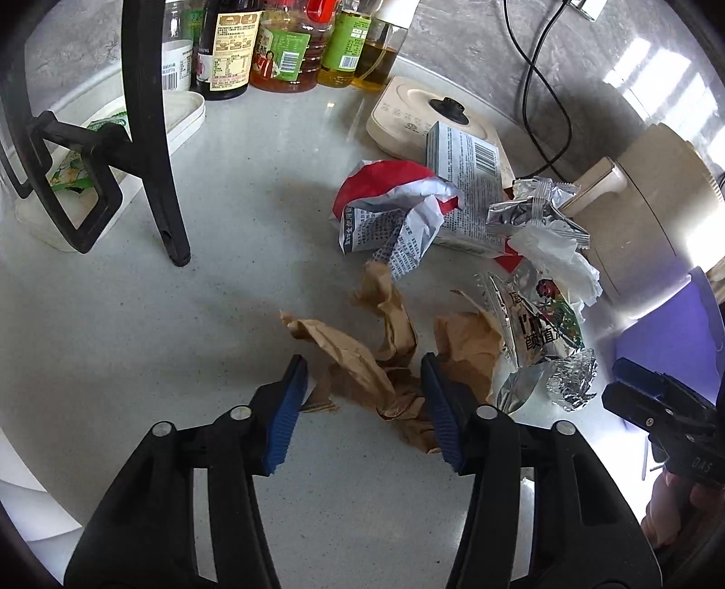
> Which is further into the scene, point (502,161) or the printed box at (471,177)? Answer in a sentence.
In this photo, of point (502,161) and the printed box at (471,177), the more distant one is point (502,161).
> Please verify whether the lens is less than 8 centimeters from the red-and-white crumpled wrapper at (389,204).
No
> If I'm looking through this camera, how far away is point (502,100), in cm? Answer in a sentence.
The distance from the camera to point (502,100) is 32.4 centimeters.
